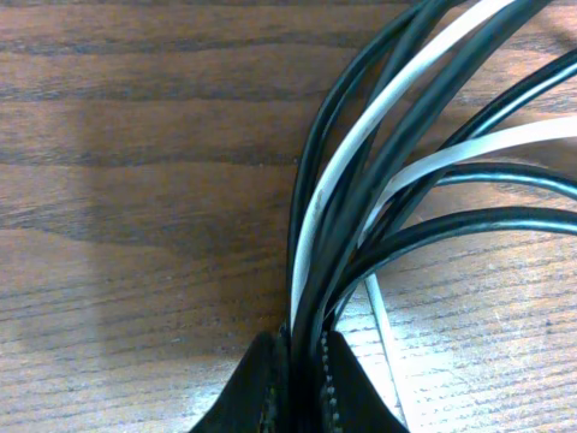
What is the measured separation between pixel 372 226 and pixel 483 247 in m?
0.03

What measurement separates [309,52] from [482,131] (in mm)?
44

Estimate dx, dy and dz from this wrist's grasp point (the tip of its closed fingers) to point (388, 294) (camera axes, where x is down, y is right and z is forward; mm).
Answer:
(-14, 24, 5)

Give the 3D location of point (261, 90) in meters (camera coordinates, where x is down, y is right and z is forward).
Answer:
(-0.029, -0.006, 0.090)

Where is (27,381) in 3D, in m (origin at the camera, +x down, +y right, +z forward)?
(0.041, -0.065, 0.098)

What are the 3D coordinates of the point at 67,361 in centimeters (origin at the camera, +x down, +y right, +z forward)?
(3.6, -5.5, 9.8)

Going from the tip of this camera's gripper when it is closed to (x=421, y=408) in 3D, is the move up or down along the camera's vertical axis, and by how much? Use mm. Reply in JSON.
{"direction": "down", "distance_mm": 19}

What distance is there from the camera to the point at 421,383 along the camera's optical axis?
0.10 m

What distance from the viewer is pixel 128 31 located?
3.39 inches

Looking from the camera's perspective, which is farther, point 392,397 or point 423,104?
point 392,397

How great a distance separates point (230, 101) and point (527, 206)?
0.259 feet

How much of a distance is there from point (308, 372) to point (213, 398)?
0.03m

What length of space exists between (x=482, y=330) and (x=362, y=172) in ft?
0.19

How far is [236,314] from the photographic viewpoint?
3.88 inches

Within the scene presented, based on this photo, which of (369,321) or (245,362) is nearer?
(245,362)

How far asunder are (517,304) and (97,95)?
117 millimetres

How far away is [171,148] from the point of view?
0.298 ft

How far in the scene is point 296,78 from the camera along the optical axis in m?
0.09

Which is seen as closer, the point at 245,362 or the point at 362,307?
the point at 245,362

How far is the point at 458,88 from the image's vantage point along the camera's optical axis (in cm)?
8.5

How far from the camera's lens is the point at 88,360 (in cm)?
9.8

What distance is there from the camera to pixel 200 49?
0.288 ft

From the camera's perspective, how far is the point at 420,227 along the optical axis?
9.1 cm

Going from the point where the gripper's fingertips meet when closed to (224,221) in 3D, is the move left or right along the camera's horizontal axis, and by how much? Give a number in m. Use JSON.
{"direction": "left", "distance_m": 0.018}

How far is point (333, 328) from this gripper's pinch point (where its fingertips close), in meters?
0.01
